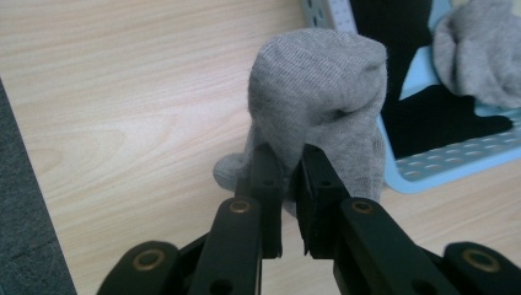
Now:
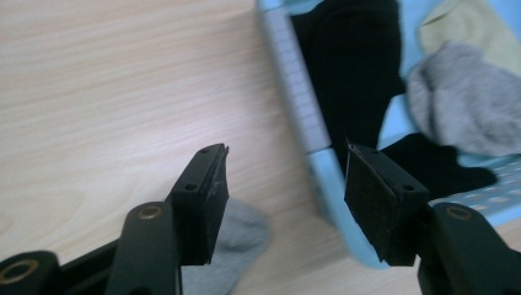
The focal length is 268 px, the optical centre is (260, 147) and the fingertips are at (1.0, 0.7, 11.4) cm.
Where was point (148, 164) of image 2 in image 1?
[184, 106]
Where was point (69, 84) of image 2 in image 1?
[104, 25]
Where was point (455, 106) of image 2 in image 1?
[478, 58]
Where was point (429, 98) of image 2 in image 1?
[453, 50]
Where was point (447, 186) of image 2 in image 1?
[466, 132]
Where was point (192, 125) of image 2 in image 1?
[225, 70]
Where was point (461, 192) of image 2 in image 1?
[479, 136]
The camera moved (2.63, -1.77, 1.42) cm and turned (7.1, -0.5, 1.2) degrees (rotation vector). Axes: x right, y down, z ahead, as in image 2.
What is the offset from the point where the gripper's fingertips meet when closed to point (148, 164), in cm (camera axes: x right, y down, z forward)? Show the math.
In image 1: (184, 106)
Lens distortion: small
With the camera's turn undone = (184, 106) rotated by (-7.1, 0.5, -1.2) degrees = (187, 141)
Shift in x = 187 - 148 = 39 px
Pixels from centre = 187 - 260 = -73 px
Depth = (focal length × move right - pixels from centre × move ahead) / shift = (268 × 2.63 - (-73) × 1.42) / 39 = (704.84 - (-103.66)) / 39 = 808.5 / 39 = 20.7 cm
Right of the camera = (x - centre x) × depth / focal length = (148 - 260) × 20.7 / 268 = -8.7 cm
Down from the camera = (y - centre y) × depth / focal length = (164 - 147) × 20.7 / 268 = 1.3 cm
From the fingertips = (right, down, depth) - fingertips = (-8.7, 1.3, 20.7) - (1.0, 0.7, 11.4) = (-9.7, 0.6, 9.3) cm
Between the fingers? no
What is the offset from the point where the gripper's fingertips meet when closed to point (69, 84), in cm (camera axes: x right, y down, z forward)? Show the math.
In image 1: (104, 25)
Lens distortion: small
With the camera's turn undone = (104, 25) rotated by (-7.1, 0.5, -1.2) degrees = (112, 67)
Shift in x = 112 - 69 = 43 px
Pixels from centre = 112 - 260 = -148 px
Depth = (focal length × move right - pixels from centre × move ahead) / shift = (268 × 2.63 - (-148) × 1.42) / 43 = (704.84 - (-210.16)) / 43 = 915 / 43 = 21.3 cm
Right of the camera ≈ -15.4 cm
Down from the camera ≈ -5.1 cm
From the fingertips = (right, down, depth) - fingertips = (-15.4, -5.1, 21.3) - (1.0, 0.7, 11.4) = (-16.4, -5.8, 9.9) cm
Between the fingers? no
